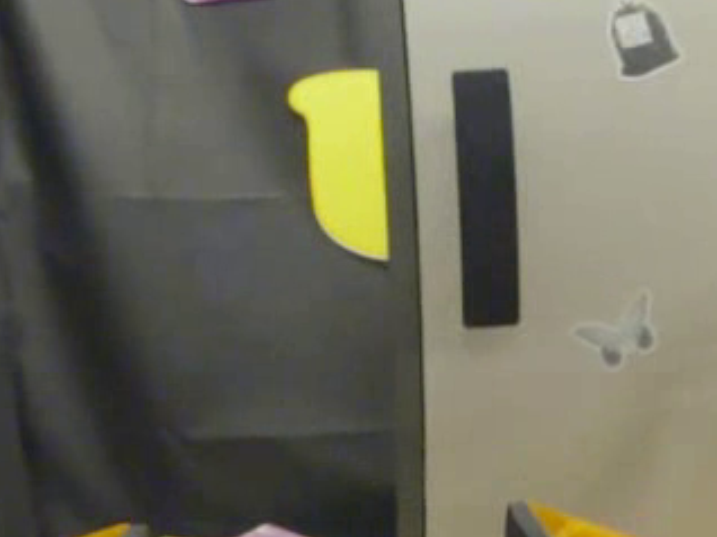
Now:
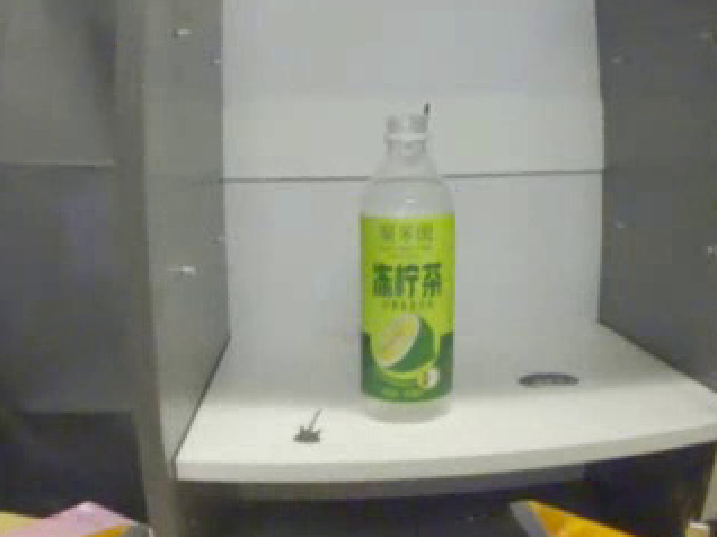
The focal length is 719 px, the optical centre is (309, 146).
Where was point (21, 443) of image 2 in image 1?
[188, 471]
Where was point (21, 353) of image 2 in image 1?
[188, 382]
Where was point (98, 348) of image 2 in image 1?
[263, 378]
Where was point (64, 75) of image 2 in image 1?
[223, 110]
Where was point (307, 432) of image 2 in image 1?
hidden
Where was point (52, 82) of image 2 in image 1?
[212, 117]
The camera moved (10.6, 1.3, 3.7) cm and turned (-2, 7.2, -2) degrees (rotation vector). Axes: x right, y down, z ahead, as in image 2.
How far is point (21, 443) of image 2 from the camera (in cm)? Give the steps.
In image 1: (188, 471)
Lens distortion: too large to triangulate
Estimated depth ≈ 98.3 cm
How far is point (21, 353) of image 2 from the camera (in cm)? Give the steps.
In image 1: (188, 382)
Lens distortion: too large to triangulate
Estimated depth ≈ 98.9 cm
